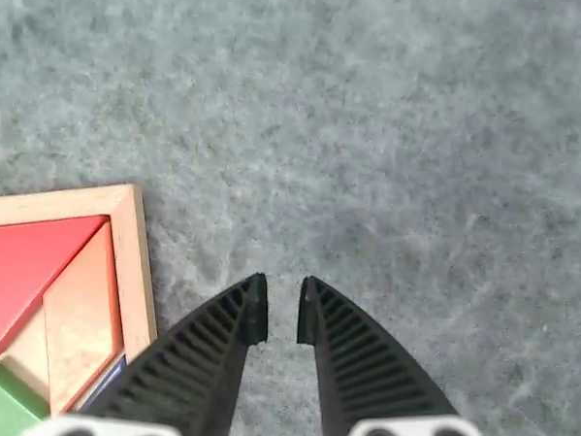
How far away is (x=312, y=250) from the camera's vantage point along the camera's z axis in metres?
0.174

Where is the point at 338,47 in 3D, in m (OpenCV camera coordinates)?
(0.019, -0.069, 0.176)

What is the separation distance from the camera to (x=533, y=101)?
17.6cm

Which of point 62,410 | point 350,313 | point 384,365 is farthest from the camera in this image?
point 62,410

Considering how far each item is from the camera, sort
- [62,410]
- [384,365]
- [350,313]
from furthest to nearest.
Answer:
[62,410] → [350,313] → [384,365]

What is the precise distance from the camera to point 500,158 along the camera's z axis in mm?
176

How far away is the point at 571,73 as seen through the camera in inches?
6.95

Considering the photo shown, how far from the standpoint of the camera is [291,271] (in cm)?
17.3

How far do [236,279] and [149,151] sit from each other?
6.0 cm

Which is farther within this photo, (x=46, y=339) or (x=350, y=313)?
(x=46, y=339)

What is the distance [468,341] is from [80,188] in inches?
6.33

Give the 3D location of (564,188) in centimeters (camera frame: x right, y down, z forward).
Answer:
(11.1, -1.2, 17.5)

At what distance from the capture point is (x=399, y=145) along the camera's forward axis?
17.5 cm

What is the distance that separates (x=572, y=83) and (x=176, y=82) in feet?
0.526

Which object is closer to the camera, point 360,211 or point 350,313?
point 350,313

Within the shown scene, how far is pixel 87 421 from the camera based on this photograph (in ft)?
0.245

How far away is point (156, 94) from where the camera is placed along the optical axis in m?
0.174

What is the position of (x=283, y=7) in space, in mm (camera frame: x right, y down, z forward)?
(-3, -84, 176)

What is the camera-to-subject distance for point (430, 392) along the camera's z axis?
0.086 m

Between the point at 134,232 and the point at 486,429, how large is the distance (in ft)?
0.515

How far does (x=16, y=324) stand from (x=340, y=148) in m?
0.138

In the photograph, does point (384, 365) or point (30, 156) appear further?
point (30, 156)

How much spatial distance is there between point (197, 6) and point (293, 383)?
0.154m
